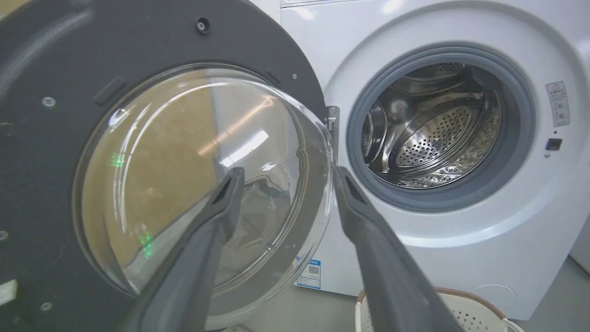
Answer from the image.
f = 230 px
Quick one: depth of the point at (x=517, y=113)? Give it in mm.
Looks like 381 millimeters.
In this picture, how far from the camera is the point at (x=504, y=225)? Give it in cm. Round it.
45 centimeters, roughly.
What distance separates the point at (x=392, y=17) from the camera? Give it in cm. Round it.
It's 37 centimeters away.
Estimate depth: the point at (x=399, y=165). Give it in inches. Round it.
33 inches, roughly.
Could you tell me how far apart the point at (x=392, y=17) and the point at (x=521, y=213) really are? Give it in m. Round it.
Around 0.46 meters.
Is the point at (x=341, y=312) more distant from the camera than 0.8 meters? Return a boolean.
false
